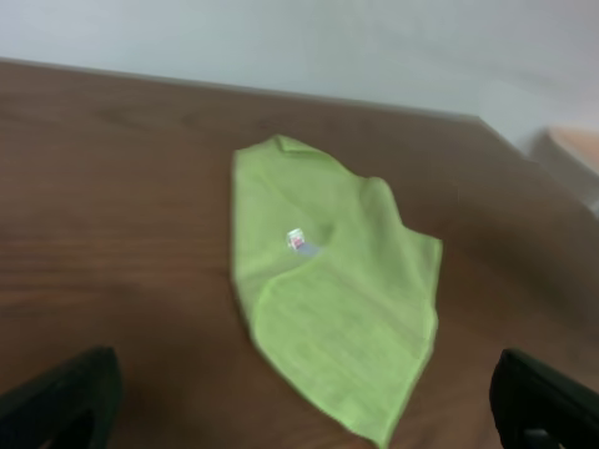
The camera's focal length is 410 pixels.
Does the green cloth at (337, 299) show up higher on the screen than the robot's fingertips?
Yes.

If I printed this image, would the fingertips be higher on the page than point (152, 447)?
Yes.

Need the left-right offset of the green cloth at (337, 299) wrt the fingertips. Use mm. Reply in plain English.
To line the gripper up with the green cloth at (337, 299), it needs to move 34 millimetres to the right.

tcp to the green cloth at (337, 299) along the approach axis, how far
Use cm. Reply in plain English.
The along-axis distance from the fingertips to the green cloth at (337, 299) works out to 24.6 centimetres.

